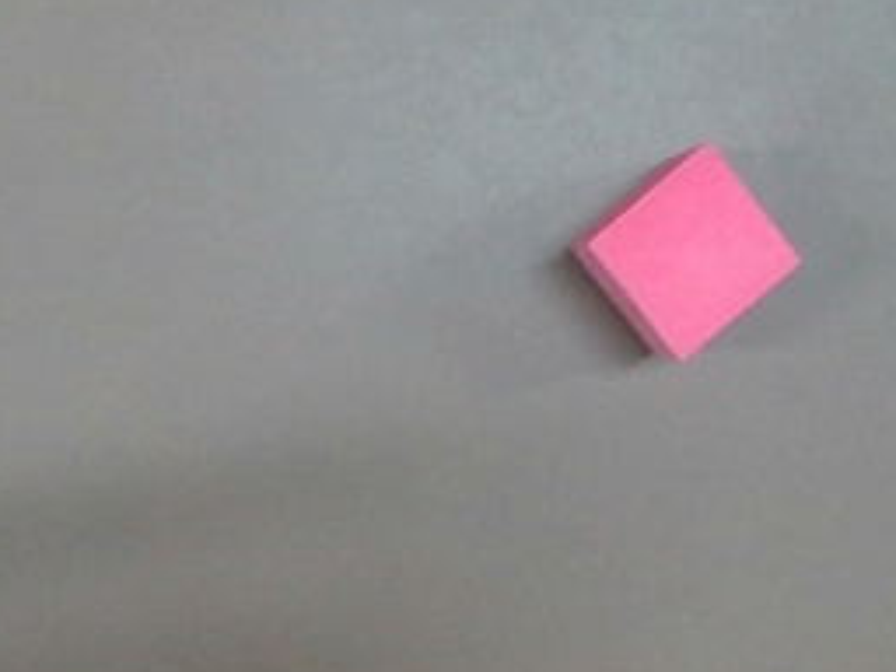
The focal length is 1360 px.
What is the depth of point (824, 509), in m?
0.59
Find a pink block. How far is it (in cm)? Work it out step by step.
Pixel: (684, 257)
Opposite edges: (623, 309), (751, 201)
Apparent size = √((751 - 623)² + (309 - 201)²) = 167 px
Physical size ≈ 6.2 cm
Depth = focal length × physical size / apparent size = 1360 × 6.2 / 167 = 50.5 cm
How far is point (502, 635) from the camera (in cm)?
60.6
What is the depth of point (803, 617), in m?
0.60
